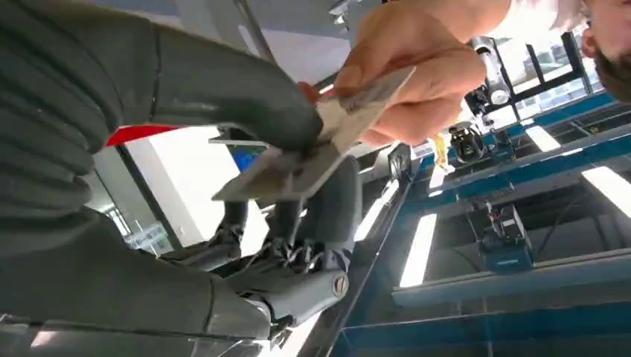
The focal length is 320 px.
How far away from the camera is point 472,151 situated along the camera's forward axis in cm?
204.0

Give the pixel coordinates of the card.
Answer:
(312, 159)
